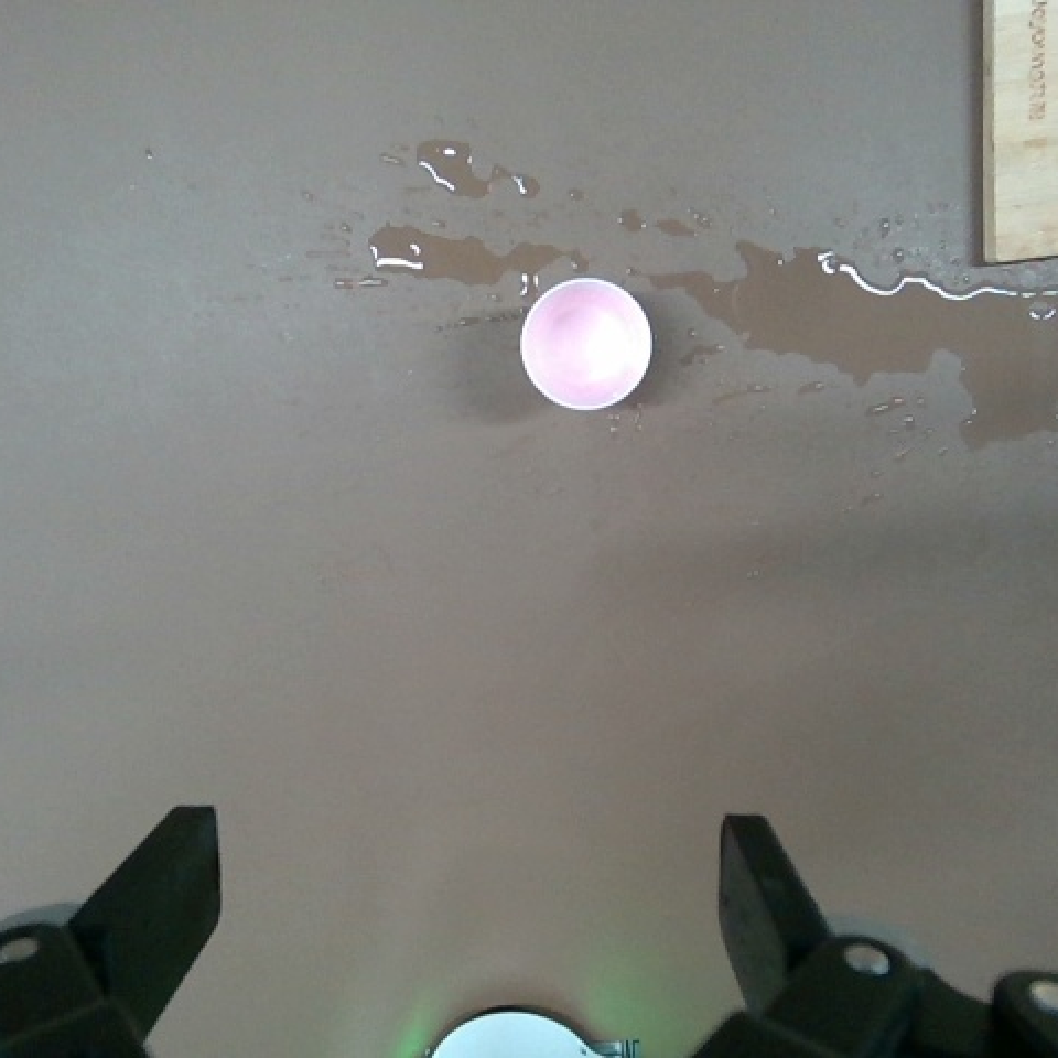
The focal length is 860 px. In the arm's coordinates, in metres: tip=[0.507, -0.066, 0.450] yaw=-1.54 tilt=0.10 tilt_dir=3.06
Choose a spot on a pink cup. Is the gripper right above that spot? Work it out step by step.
Pink cup: pixel (585, 342)
Going straight down, the gripper lands at: (517, 508)
Gap right in the image ≈ 0.045 m
Gap up in the image ≈ 0.113 m
Image right, in the arm's axes = (cos(yaw), sin(yaw)) = (cos(-1.54), sin(-1.54)) = (0.031, -1.000)
Image up, in the arm's axes = (-sin(yaw), cos(yaw)) = (1.000, 0.031)
Move = gap right × image right + gap up × image up = 0.045 × (0.031, -1.000) + 0.113 × (1.000, 0.031) = (0.114, -0.041) m
Goal = tip + move = (0.507, -0.066) + (0.114, -0.041) = (0.621, -0.107) m
Length of the move = √(0.114² + (-0.041)²) = 0.121 m
Lined up (within 0.02 m)? 0.121 ≥ 0.02, so no
